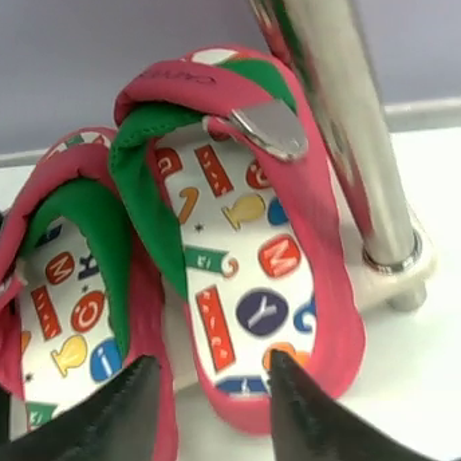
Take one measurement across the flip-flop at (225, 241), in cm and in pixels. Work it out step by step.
True size: about 9.3 cm
Edges: (160, 270), (333, 195)
Apparent size = sqrt((333 - 160)^2 + (270 - 195)^2) = 189 px
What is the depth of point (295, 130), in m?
0.245
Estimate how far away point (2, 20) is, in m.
0.409
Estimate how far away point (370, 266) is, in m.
0.275
